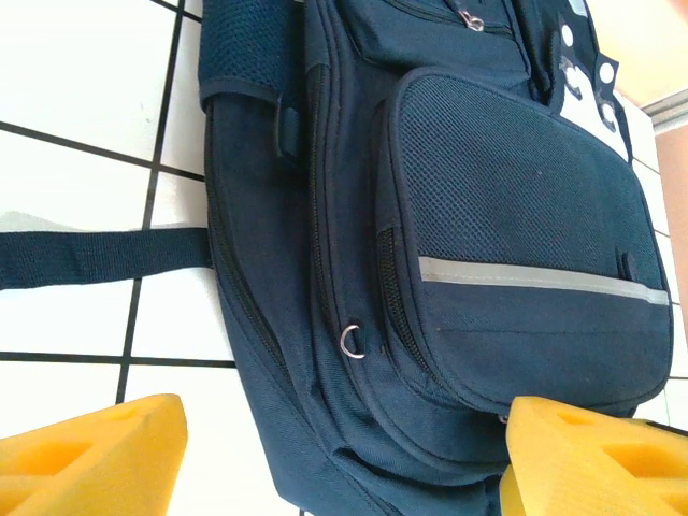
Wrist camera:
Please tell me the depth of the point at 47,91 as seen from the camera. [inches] 8.0 inches.
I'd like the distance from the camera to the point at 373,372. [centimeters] 17.3 centimeters.
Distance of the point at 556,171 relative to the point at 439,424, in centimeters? 14.7 centimeters.
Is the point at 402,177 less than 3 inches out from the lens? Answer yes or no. No.
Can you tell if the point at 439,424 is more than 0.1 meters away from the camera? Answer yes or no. Yes.
